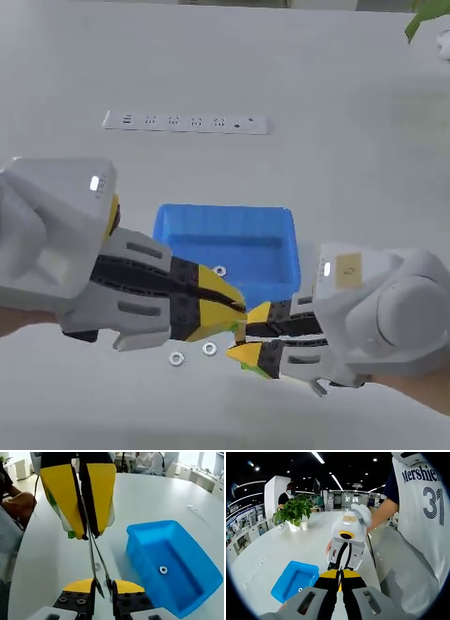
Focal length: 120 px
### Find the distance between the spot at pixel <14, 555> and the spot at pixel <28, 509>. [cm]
roughly 62.0 centimetres

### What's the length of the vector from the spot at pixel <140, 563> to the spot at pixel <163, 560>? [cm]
roughly 6.9 centimetres

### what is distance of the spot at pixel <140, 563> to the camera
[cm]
roughly 18.2 centimetres

